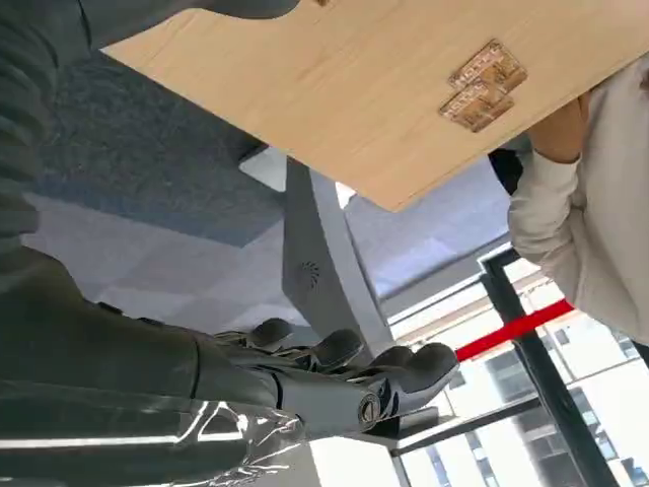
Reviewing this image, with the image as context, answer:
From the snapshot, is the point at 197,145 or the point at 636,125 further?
the point at 197,145

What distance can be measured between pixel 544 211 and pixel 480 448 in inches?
133.73

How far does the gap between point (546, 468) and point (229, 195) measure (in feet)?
10.52

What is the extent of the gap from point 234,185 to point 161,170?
29.6 cm

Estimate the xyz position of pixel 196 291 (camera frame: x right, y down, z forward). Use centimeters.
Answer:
(-73.7, 27.8, 254.6)

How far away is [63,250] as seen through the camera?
1.79 m

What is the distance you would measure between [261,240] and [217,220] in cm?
33.8

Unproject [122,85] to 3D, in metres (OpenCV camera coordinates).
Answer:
(-0.547, -0.427, 1.198)

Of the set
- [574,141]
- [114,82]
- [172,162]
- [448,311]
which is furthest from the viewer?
[448,311]

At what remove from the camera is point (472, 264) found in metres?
3.51

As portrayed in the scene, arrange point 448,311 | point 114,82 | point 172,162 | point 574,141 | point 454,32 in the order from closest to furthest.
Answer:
1. point 454,32
2. point 574,141
3. point 114,82
4. point 172,162
5. point 448,311

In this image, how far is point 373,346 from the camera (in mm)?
1264

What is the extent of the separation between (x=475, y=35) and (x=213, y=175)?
1380mm

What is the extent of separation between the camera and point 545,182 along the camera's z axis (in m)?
0.79

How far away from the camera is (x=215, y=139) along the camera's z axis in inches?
58.52

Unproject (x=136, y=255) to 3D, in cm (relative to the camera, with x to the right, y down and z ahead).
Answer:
(-84.5, 5.3, 199.1)

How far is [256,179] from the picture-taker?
5.613 ft

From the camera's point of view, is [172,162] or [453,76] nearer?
[453,76]

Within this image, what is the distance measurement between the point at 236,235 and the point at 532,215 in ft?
4.97

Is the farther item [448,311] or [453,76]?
[448,311]

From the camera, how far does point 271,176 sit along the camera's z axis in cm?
171.3

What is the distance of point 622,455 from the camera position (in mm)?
2940

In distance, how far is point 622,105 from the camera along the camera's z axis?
2.528 feet
